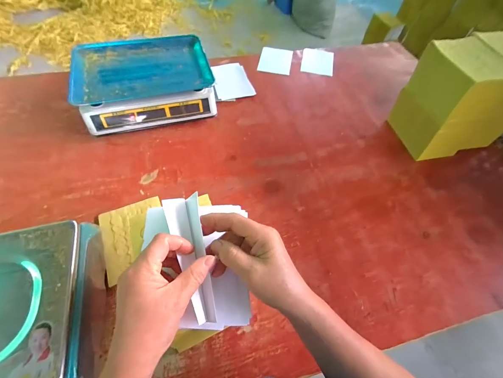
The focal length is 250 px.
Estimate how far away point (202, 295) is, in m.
0.286
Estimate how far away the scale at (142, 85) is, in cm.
67.3
